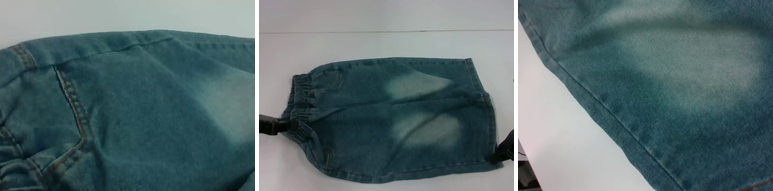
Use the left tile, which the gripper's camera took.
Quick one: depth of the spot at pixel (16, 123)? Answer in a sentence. Seen from the camera, the spot at pixel (16, 123) lies at a depth of 27.6 cm.
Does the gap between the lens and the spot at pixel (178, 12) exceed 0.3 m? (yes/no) yes
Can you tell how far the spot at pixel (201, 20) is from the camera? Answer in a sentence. Measured from the camera, the spot at pixel (201, 20) is 54.2 cm away.
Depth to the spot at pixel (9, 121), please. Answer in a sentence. The spot at pixel (9, 121) is at a depth of 27.3 cm.
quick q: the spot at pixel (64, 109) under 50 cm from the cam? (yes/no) yes
